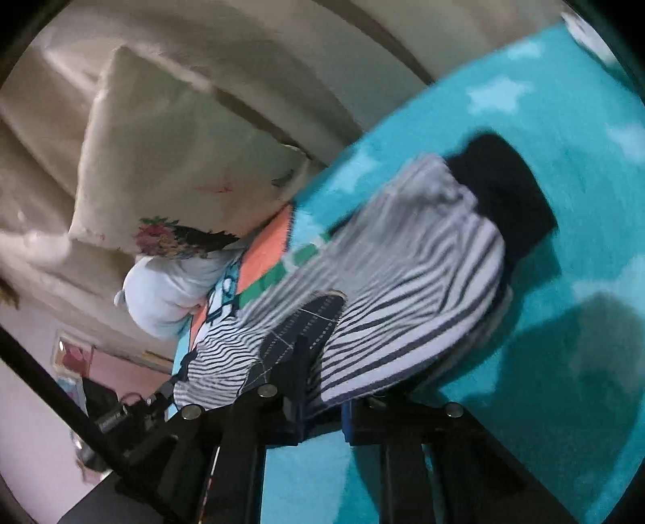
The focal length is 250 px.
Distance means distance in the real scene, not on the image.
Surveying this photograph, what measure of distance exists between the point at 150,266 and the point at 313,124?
1.288 feet

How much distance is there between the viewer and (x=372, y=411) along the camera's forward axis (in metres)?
0.070

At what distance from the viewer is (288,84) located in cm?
19.0

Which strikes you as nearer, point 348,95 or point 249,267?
point 348,95

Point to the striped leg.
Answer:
(403, 290)

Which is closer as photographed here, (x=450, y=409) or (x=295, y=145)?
(x=450, y=409)

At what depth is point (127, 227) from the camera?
230 millimetres

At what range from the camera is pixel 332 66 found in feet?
0.536

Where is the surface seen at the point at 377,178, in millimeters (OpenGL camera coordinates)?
(45, 76, -177)

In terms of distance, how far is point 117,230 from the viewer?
232 millimetres

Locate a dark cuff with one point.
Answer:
(504, 202)

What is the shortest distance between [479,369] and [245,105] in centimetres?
27.2

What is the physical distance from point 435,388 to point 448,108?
19.1cm

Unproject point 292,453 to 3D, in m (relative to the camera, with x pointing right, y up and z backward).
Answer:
(-0.018, -0.120, -0.138)

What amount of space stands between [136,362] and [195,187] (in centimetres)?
197.5

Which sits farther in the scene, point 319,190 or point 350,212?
point 319,190

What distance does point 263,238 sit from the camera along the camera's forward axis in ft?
1.006

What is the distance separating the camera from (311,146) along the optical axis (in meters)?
0.249

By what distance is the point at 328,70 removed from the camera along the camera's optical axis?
17.0 centimetres
